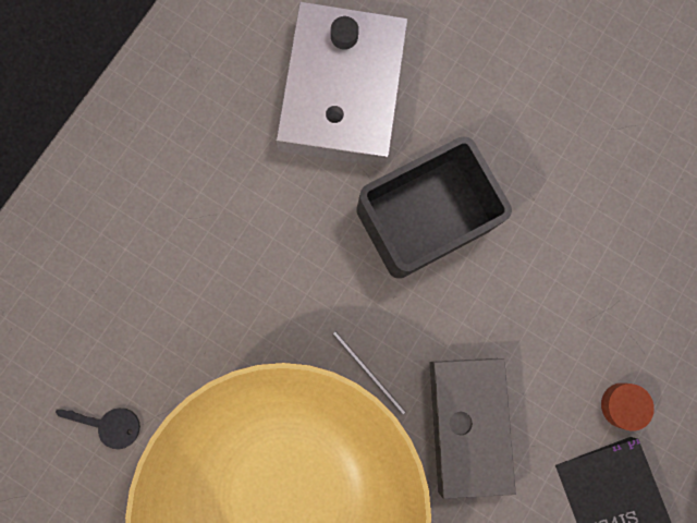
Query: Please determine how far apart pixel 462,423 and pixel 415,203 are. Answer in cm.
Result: 15.7 cm
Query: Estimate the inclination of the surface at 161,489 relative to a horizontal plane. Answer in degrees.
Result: 56 degrees
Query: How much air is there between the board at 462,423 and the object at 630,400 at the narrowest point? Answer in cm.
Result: 7.1 cm
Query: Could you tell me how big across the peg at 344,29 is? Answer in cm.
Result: 2.0 cm
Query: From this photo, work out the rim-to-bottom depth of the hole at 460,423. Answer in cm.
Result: 0.4 cm
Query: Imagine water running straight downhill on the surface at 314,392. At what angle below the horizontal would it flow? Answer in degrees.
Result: 52 degrees
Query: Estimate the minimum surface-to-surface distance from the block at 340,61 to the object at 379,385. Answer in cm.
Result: 12.4 cm
